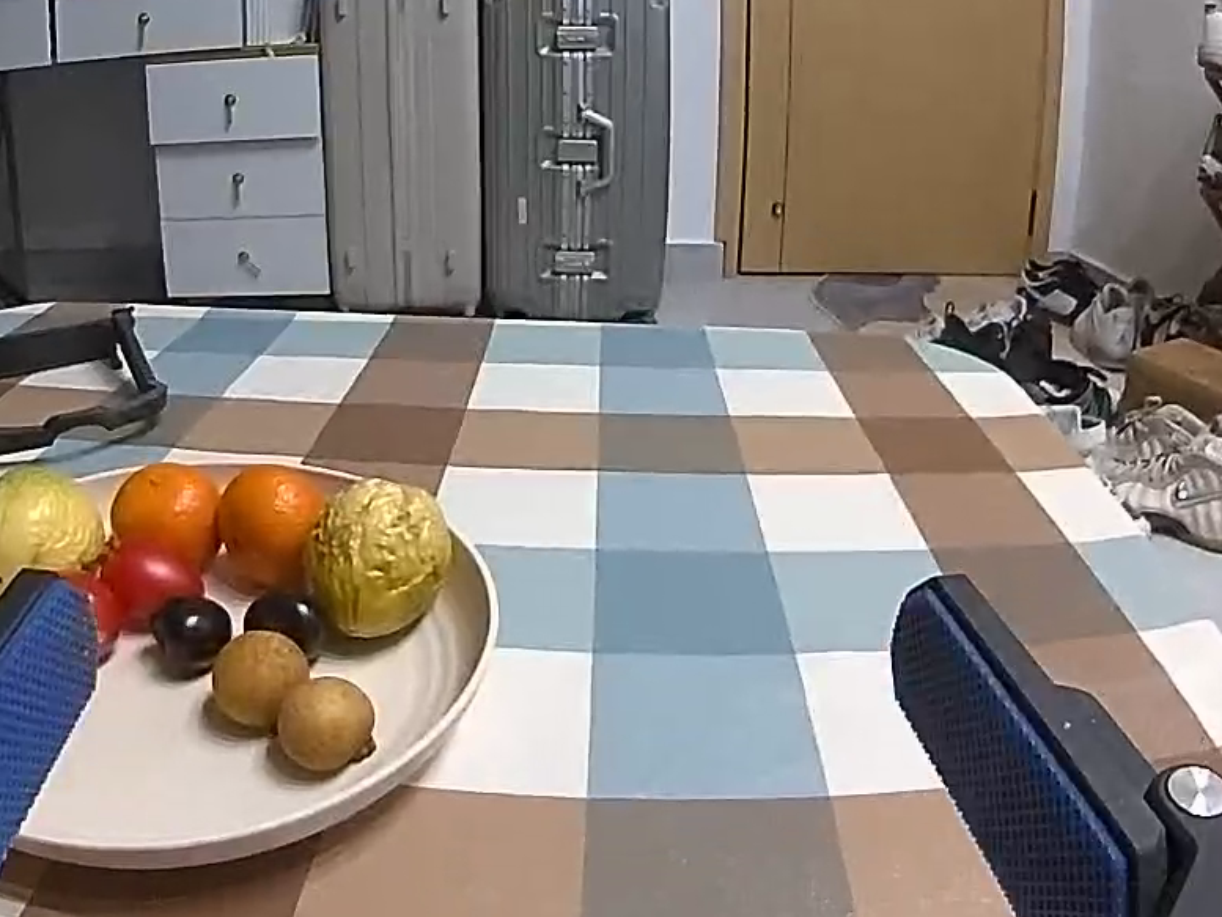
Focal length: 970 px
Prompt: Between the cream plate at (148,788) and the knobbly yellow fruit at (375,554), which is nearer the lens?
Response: the cream plate

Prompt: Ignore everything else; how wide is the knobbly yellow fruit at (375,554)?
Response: 43 mm

